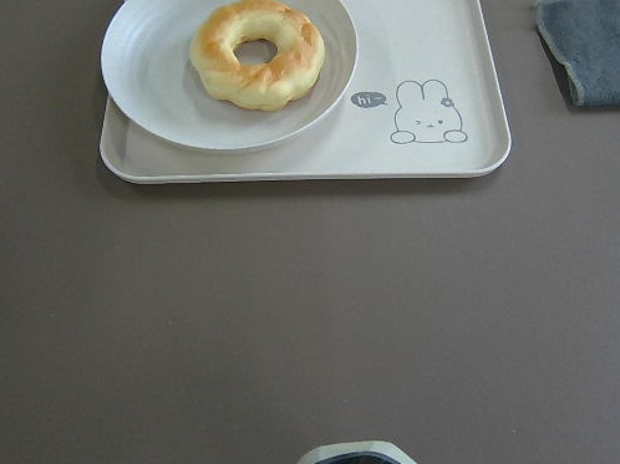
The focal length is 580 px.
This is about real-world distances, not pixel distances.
distance from the point at (492, 245) to the point at (386, 163): 0.10 m
the point at (492, 245) or the point at (220, 418) in front: the point at (220, 418)
the point at (582, 418) depth from viewpoint: 0.35 m
distance the point at (415, 62) to the point at (580, 261): 0.21 m
depth separation the point at (580, 261) to the point at (415, 62): 0.08 m
camera depth of the point at (530, 78): 0.47 m
